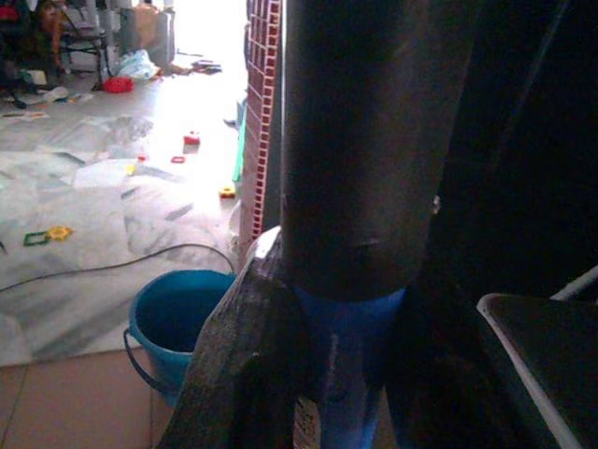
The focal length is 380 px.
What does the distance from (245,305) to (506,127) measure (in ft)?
2.813

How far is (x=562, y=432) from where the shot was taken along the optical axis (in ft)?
1.771

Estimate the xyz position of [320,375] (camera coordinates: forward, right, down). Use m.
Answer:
(0.076, 0.004, 0.031)

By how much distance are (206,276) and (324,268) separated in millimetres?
919

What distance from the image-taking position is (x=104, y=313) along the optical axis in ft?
3.619

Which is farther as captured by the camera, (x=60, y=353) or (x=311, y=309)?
(x=60, y=353)

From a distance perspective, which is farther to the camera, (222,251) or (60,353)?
(222,251)

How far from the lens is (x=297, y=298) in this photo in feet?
0.221

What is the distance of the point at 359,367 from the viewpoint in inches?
2.92

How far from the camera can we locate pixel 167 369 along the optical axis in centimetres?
78.6

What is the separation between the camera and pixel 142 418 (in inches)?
34.25

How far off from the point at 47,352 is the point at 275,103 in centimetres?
85.5

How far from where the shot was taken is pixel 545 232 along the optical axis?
858mm

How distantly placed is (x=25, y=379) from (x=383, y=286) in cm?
114.2

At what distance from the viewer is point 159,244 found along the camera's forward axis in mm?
1396

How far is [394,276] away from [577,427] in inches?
26.13

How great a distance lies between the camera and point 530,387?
602mm

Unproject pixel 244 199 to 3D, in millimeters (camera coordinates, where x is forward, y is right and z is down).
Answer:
(1047, -153, -56)

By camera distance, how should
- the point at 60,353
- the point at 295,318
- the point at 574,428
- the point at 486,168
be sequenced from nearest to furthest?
the point at 295,318 → the point at 574,428 → the point at 486,168 → the point at 60,353

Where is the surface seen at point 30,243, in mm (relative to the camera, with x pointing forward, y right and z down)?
(1314, -934, 83)

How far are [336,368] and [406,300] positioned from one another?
2.0 cm

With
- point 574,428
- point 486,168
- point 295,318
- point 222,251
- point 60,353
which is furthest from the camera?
point 222,251
